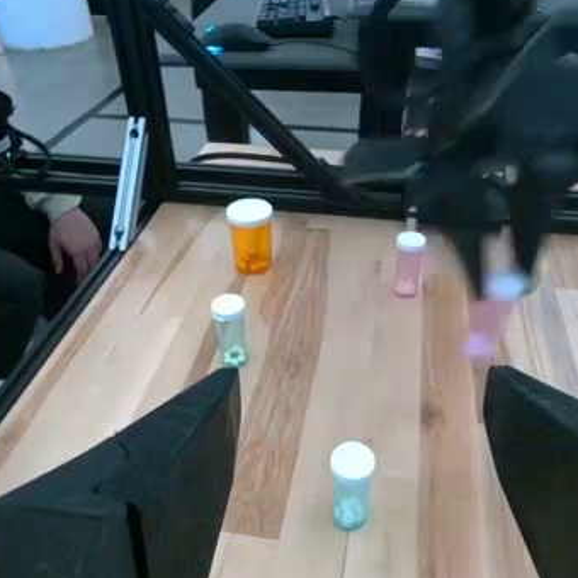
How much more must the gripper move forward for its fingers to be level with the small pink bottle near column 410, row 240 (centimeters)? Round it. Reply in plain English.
The small pink bottle near column 410, row 240 lies ahead of the gripper tips, along the gripper axis, by 40 cm.

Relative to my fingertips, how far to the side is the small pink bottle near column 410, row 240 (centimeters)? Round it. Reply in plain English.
Seen from the wrist camera, the small pink bottle near column 410, row 240 is offset from the fingertips by 8 cm to the right.

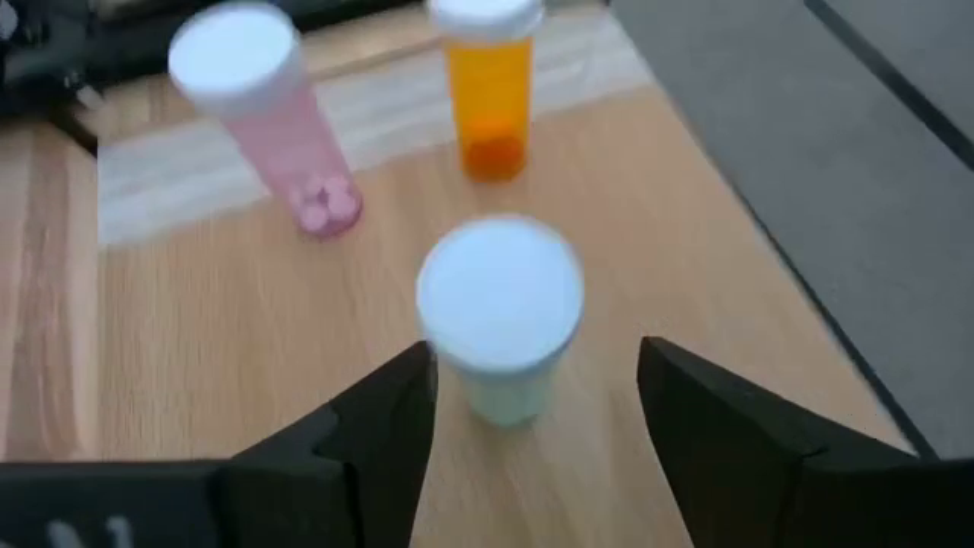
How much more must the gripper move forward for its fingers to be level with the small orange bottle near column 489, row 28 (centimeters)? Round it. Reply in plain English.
The small orange bottle near column 489, row 28 lies ahead of the gripper tips, along the gripper axis, by 2 cm.

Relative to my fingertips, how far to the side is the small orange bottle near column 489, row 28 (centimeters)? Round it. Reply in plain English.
Seen from the wrist camera, the small orange bottle near column 489, row 28 is offset from the fingertips by 1 cm to the left.

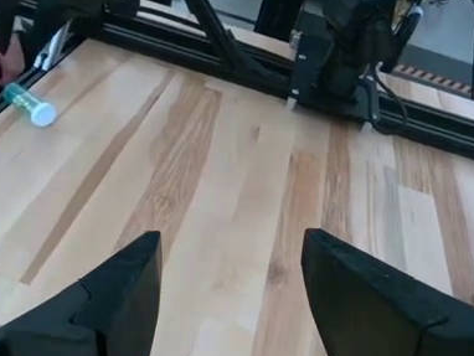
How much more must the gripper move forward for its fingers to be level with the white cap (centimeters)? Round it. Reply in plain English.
The white cap lies ahead of the gripper tips, along the gripper axis, by 34 cm.

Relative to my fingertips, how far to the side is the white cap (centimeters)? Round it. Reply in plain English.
Seen from the wrist camera, the white cap is offset from the fingertips by 18 cm to the left.

